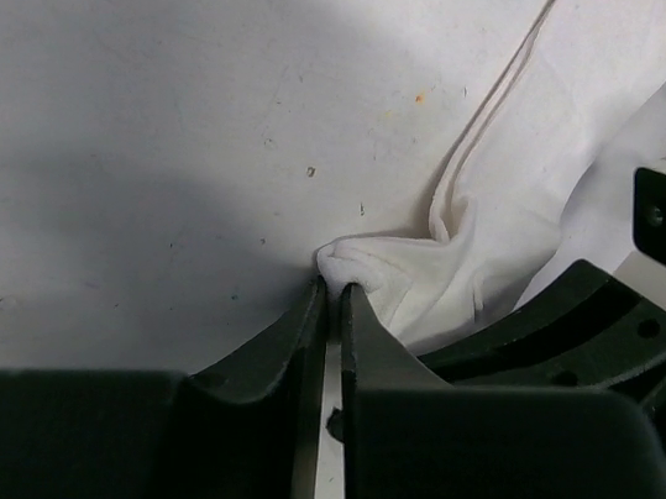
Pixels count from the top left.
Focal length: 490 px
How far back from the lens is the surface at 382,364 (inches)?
3.3
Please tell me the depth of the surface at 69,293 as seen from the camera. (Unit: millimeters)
105
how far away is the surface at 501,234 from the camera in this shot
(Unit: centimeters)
19.3
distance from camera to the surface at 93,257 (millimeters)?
105
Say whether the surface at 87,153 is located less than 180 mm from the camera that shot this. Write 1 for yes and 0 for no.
1
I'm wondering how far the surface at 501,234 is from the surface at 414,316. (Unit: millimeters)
52
